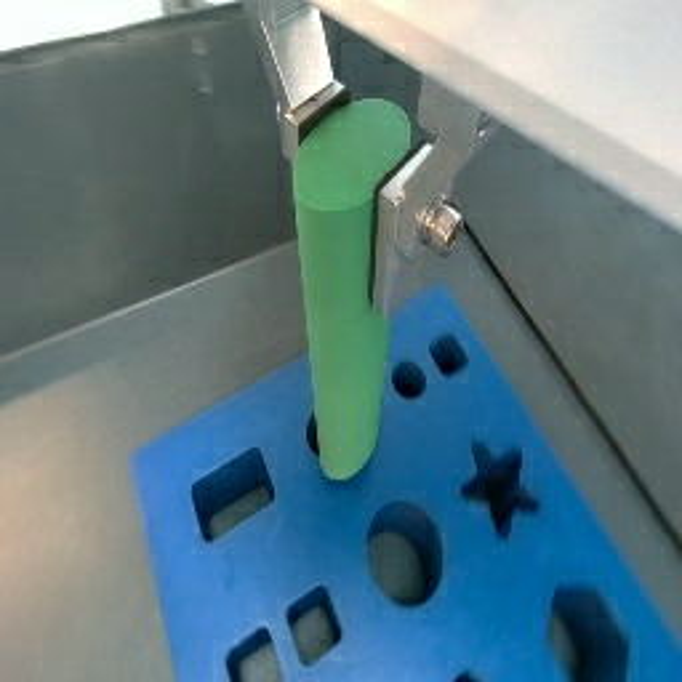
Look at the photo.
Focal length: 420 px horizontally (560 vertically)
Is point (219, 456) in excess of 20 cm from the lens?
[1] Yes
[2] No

[1]

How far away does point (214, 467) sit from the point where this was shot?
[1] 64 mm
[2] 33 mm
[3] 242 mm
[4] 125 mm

[3]

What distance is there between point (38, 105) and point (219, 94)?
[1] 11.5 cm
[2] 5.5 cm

[1]

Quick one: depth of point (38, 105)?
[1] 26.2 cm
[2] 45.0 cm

[1]

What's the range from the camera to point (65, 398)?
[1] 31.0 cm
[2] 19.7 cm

[1]

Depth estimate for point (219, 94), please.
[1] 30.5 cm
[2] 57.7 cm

[1]

